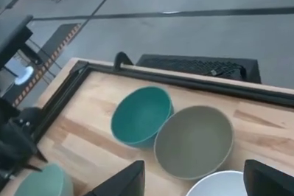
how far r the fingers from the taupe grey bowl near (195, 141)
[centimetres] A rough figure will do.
37 centimetres
